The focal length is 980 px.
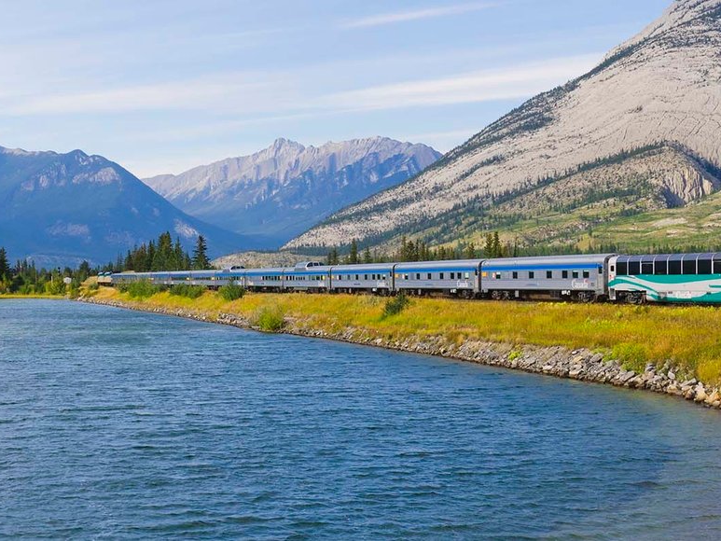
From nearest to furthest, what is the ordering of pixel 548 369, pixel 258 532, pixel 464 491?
pixel 258 532
pixel 464 491
pixel 548 369

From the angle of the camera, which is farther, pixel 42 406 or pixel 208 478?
pixel 42 406

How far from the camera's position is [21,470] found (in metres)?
32.0

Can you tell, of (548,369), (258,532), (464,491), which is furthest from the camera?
(548,369)

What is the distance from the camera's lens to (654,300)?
74005mm

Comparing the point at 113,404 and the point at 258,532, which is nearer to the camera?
the point at 258,532

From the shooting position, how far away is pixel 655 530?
25.7 m

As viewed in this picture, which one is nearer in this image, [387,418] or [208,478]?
[208,478]

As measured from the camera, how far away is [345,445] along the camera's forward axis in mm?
37101

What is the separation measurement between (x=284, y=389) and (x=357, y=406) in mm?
7073

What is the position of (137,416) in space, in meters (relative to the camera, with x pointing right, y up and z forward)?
(-10.10, -6.62, 43.73)

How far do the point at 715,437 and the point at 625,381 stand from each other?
15117 mm

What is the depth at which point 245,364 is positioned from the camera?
66685 millimetres

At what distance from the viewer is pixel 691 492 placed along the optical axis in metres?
29.4

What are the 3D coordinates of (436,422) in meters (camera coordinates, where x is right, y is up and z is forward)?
(3.16, -6.42, 42.03)

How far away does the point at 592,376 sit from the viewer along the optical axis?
181 ft

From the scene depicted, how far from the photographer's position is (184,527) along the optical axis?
2563 cm

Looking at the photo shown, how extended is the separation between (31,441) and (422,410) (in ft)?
57.2

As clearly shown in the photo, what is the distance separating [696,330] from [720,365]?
23.0 feet

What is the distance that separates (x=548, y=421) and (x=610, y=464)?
27.3ft

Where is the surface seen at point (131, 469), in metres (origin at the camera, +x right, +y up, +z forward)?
(-7.71, -6.70, 32.43)

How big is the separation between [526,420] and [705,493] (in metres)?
13.2

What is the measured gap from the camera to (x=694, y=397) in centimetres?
4626
